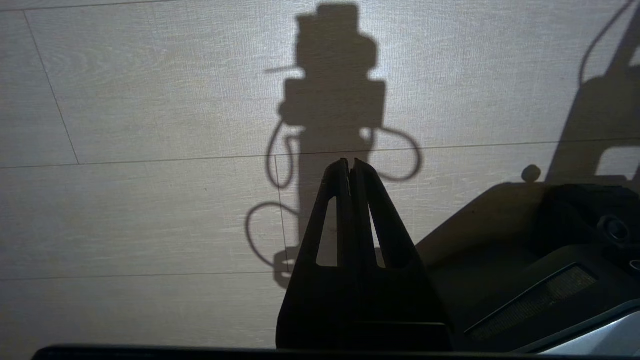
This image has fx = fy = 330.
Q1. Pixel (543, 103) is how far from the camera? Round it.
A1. Around 0.42 metres.

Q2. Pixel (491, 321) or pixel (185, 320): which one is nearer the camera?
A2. Pixel (491, 321).

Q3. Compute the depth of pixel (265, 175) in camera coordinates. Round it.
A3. Around 0.46 metres.

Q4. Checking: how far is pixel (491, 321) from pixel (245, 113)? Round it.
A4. Around 0.37 metres.

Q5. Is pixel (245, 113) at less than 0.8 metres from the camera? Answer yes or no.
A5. Yes.

